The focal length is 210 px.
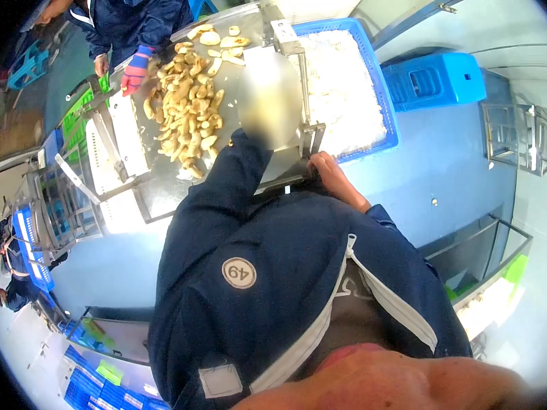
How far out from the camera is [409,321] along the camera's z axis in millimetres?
122

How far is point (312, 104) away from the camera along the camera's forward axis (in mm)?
691

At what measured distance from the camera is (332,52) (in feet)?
2.069

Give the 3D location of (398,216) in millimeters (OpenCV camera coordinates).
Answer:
(1012, 95, 1501)

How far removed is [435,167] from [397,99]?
2.229 feet

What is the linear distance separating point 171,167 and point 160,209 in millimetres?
146

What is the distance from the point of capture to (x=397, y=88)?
0.907 metres

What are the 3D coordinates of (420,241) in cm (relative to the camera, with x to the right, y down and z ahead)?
(127.0, 32.0, 147.6)

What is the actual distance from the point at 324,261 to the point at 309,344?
0.263 ft

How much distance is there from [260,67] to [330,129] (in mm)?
382

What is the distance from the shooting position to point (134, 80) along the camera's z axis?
1.406ft

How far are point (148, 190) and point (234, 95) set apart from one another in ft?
1.326

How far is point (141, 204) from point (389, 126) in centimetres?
97.8

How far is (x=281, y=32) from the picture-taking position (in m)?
0.266

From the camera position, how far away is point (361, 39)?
0.576 m

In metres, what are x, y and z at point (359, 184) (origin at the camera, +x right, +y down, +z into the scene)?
(0.622, -0.149, 1.429)

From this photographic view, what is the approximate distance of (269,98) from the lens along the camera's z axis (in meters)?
0.479

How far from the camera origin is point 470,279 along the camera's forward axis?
141.9 cm
